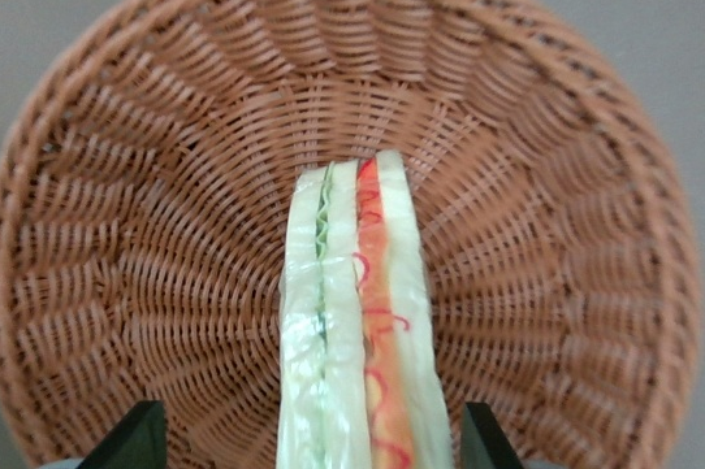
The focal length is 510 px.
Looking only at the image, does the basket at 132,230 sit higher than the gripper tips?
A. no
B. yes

B. yes

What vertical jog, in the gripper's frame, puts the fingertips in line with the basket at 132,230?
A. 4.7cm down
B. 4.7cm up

B. 4.7cm up

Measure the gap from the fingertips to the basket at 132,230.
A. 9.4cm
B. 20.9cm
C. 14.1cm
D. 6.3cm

C. 14.1cm

